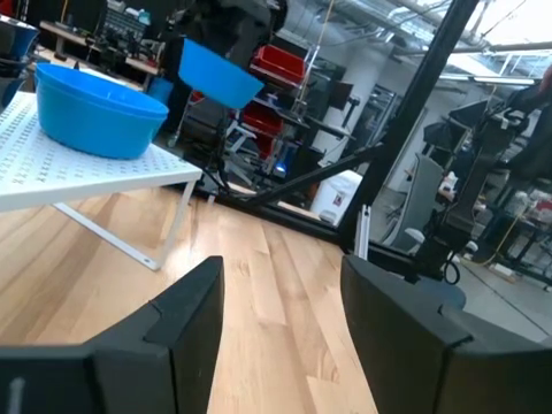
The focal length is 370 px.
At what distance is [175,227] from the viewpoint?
43.9 centimetres

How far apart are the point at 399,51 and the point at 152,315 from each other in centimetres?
510.0

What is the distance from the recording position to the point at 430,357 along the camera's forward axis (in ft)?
0.213

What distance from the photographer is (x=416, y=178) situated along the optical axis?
81.97 inches

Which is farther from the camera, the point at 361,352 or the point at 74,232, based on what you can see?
the point at 74,232

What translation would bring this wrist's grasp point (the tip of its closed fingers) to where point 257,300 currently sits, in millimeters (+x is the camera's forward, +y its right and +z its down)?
(373, -28, 102)

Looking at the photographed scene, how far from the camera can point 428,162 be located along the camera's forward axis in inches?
84.60

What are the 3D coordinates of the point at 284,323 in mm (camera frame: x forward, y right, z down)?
(461, 10, 145)

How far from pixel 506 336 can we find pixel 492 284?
16.353ft

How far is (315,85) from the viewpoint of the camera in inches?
150.57

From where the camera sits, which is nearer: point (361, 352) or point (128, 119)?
point (361, 352)

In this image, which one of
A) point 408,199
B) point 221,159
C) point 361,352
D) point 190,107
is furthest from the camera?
point 408,199

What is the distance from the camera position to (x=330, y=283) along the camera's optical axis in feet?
2.089

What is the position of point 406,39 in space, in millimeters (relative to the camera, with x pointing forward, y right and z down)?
(4534, 1543, -1989)

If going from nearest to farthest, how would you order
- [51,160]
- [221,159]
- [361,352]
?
[361,352] → [51,160] → [221,159]

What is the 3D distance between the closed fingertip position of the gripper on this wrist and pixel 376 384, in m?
0.038

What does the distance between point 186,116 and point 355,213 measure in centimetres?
41.0

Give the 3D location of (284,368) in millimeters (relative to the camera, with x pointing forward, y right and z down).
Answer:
(384, 8, 167)

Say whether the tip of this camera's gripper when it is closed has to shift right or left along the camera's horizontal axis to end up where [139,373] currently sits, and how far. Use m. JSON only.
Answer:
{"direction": "left", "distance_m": 0.019}

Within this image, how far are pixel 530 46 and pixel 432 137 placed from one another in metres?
1.397

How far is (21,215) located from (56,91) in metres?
0.203

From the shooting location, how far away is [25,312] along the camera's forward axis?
300mm

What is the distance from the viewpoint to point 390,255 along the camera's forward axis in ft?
2.917

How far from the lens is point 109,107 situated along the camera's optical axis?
31.1cm

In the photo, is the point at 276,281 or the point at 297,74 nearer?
the point at 276,281

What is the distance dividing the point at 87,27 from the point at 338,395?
142.83 inches

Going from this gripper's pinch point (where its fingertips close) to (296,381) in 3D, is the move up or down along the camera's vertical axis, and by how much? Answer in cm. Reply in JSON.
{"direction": "down", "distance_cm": 15.6}
